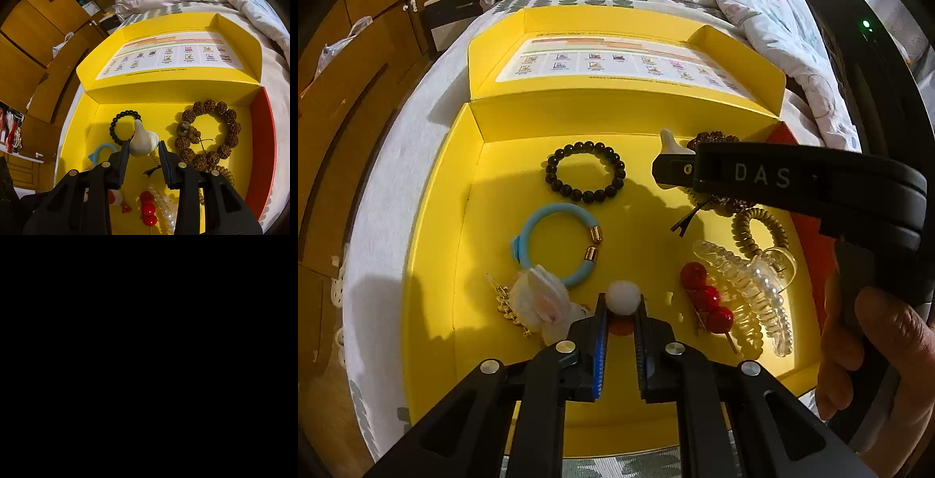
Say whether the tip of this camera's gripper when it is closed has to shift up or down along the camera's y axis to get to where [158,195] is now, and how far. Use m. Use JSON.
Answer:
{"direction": "down", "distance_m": 0.054}

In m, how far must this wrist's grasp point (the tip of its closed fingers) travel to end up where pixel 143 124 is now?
0.061

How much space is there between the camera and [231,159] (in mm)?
106

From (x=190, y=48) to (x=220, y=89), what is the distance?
100 mm

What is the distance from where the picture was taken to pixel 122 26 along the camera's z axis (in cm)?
47.0

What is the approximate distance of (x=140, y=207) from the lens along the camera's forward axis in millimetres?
124

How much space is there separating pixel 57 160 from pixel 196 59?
1.513 ft

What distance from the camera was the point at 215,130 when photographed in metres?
0.133

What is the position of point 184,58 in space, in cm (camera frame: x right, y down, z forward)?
(6.6, -9.2, 15.2)

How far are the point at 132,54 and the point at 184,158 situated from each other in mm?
230

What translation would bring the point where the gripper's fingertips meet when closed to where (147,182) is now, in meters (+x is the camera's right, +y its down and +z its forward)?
(0.004, 0.058, 0.011)

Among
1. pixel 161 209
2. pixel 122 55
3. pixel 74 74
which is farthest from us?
pixel 74 74

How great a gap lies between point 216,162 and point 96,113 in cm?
25.4

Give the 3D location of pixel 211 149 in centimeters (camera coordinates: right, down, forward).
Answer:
(9.0, 4.4, 12.5)

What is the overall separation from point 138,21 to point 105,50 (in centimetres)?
31.3

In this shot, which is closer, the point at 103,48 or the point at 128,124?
the point at 128,124

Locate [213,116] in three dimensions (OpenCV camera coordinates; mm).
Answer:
(103, 0, 142)

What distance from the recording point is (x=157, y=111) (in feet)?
0.608

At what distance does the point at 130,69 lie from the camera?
0.622 ft

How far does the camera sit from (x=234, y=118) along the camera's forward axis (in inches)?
4.40

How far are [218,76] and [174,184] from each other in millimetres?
129

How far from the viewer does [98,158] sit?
0.192 metres

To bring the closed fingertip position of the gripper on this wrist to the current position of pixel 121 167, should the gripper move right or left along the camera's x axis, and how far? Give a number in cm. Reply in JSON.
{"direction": "left", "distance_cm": 1.8}

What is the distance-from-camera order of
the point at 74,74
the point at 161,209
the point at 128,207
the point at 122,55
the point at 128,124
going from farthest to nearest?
1. the point at 74,74
2. the point at 122,55
3. the point at 128,124
4. the point at 128,207
5. the point at 161,209

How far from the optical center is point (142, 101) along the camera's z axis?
7.90 inches

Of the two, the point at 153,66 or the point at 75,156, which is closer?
the point at 153,66

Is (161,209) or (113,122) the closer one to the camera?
(161,209)
